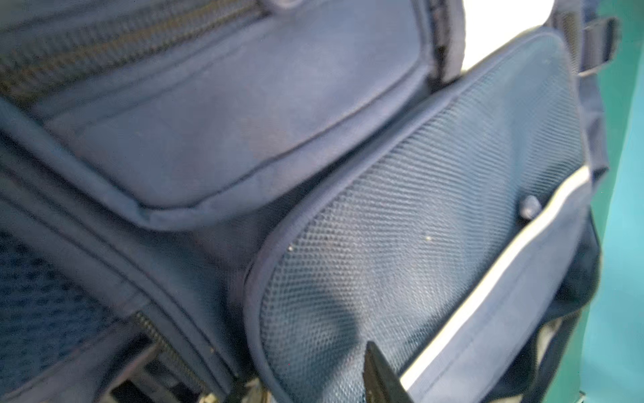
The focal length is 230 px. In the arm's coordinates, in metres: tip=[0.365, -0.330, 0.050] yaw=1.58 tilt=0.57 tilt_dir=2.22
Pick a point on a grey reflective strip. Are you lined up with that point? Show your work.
Grey reflective strip: at (578, 179)
Going straight down, the gripper lands at: (319, 337)
Gap right in the picture ≈ 0.161 m
Gap up in the picture ≈ 0.062 m
Picture right, in the arm's axes = (cos(yaw), sin(yaw)) = (cos(1.58), sin(1.58)) = (-0.009, 1.000)
Picture up, in the arm's axes = (-sin(yaw), cos(yaw)) = (-1.000, -0.009)
Move = gap right × picture right + gap up × picture up = 0.161 × (-0.009, 1.000) + 0.062 × (-1.000, -0.009) = (-0.063, 0.160) m
Goal = tip + move = (0.365, -0.330) + (-0.063, 0.160) = (0.302, -0.170) m
Distance to move = √((-0.063)² + 0.160²) = 0.172 m
Lined up (within 0.02 m)? 0.172 ≥ 0.02, so no
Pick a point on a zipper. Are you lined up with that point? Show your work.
Zipper: at (110, 45)
Going straight down, the gripper lands at: (319, 337)
Gap right in the picture ≈ -0.055 m
Gap up in the picture ≈ 0.089 m
Picture right, in the arm's axes = (cos(yaw), sin(yaw)) = (cos(1.58), sin(1.58)) = (-0.009, 1.000)
Picture up, in the arm's axes = (-sin(yaw), cos(yaw)) = (-1.000, -0.009)
Move = gap right × picture right + gap up × picture up = -0.055 × (-0.009, 1.000) + 0.089 × (-1.000, -0.009) = (-0.089, -0.056) m
Goal = tip + move = (0.365, -0.330) + (-0.089, -0.056) = (0.276, -0.386) m
Distance to move = √((-0.089)² + (-0.056)²) = 0.105 m
Lined up (within 0.02 m)? 0.105 ≥ 0.02, so no
